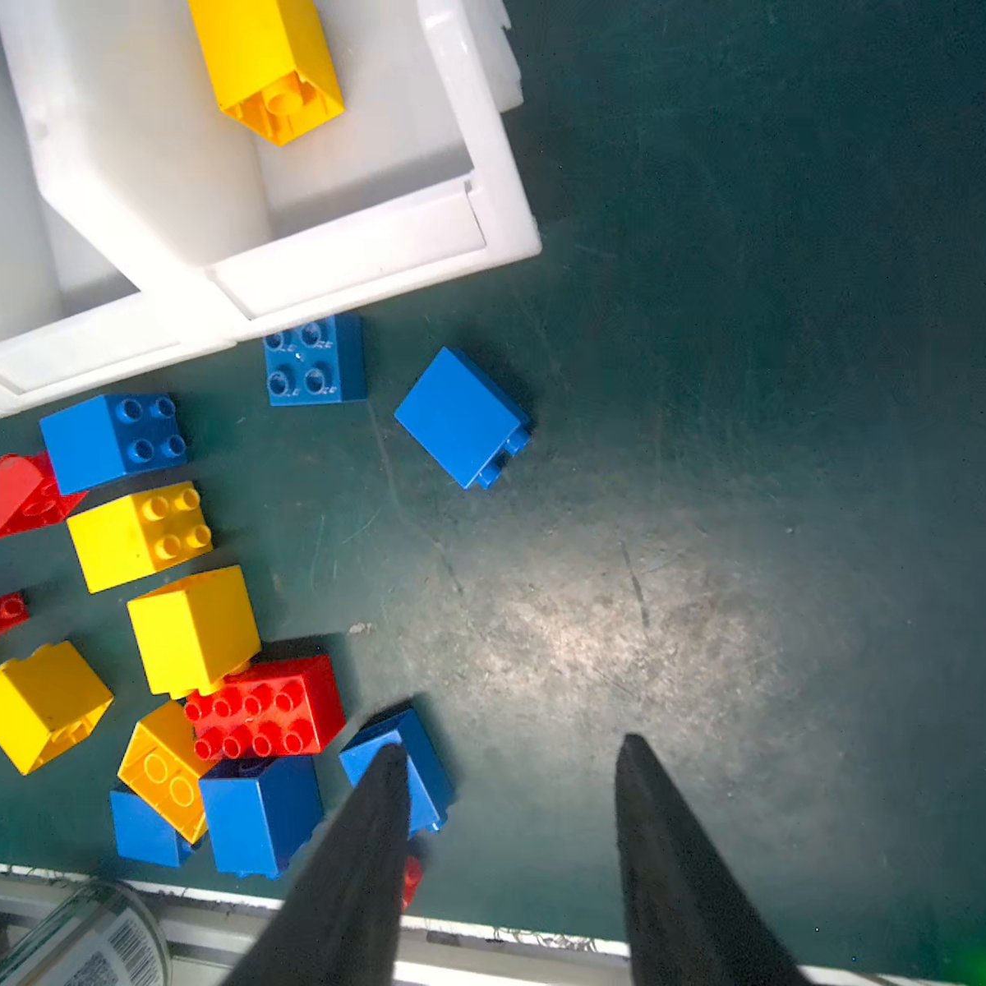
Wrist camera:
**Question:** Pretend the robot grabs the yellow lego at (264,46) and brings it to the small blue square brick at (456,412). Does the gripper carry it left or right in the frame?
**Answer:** right

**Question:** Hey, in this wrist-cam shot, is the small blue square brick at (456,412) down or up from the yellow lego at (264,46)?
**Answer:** down

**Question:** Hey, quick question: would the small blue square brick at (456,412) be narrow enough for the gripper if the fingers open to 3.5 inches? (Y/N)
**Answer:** Y

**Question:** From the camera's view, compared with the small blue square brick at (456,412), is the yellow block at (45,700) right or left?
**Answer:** left

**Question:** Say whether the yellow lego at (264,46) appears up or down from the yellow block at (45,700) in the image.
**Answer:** up

